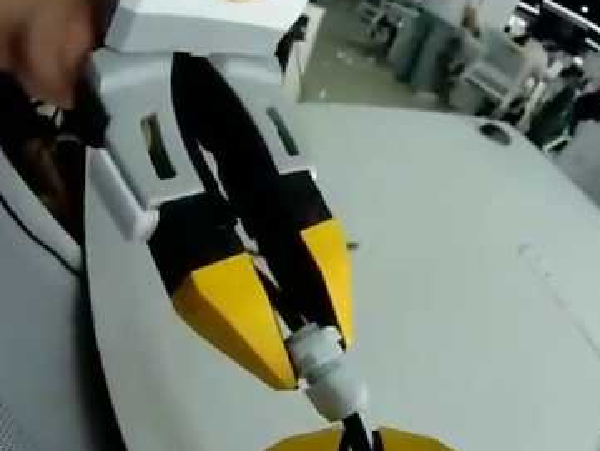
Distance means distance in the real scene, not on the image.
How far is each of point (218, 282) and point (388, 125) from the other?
2.163 ft

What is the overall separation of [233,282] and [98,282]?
0.872ft

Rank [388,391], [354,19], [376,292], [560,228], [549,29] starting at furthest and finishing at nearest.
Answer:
[354,19], [549,29], [560,228], [376,292], [388,391]

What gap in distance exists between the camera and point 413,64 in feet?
10.636

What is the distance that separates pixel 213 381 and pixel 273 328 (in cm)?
19.0

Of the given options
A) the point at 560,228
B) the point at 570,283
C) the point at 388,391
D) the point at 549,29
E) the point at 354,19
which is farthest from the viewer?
the point at 354,19

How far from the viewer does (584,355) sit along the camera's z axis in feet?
1.143

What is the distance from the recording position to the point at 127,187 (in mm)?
98

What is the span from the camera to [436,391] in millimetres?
285

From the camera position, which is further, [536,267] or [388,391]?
[536,267]

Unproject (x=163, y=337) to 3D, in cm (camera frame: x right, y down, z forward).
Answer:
(-12.0, 9.2, 27.6)

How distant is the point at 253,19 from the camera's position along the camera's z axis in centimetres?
12.0

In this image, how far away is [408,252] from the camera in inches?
16.54

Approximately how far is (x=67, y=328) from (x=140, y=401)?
0.321ft

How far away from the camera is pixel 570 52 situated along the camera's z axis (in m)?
2.340

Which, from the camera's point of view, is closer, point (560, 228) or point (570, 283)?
point (570, 283)

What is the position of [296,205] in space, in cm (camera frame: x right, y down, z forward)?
(-0.1, -0.7, 12.8)

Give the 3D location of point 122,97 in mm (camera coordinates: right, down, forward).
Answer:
(-61, -44, 102)

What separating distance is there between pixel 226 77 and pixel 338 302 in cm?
9.9

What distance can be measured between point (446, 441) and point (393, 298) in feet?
0.529

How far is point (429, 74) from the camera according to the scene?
3.151m

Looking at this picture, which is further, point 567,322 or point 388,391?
point 567,322

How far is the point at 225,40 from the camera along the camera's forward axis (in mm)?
125
